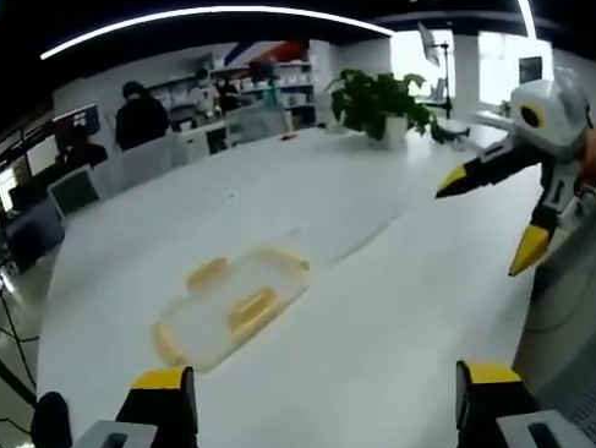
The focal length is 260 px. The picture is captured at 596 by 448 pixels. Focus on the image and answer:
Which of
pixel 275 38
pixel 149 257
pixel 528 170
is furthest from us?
pixel 275 38

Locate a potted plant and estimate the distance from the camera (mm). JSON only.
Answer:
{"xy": [378, 107], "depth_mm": 738}

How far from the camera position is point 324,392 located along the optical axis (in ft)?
0.586

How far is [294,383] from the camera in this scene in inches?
7.44

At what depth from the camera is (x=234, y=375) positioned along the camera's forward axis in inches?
7.95

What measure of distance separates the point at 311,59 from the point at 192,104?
277.4cm

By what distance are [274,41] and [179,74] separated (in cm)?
219.3

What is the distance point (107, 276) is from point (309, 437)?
1.388 ft

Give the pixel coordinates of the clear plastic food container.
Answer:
(233, 304)

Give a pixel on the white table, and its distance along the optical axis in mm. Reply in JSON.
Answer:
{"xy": [405, 278], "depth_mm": 281}

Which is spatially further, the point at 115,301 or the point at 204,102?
the point at 204,102

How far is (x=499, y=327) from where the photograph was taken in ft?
0.622

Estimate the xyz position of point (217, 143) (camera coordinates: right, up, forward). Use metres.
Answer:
(-0.961, 0.950, 2.873)

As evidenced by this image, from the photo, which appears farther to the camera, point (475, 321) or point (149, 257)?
point (149, 257)

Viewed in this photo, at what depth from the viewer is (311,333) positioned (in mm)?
236

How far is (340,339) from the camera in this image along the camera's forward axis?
0.732ft

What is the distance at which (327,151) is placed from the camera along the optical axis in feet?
2.768

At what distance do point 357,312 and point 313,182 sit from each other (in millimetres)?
387

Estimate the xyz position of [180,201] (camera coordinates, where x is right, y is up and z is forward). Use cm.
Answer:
(-30.3, 6.2, 62.2)

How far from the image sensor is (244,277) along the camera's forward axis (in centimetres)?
32.2
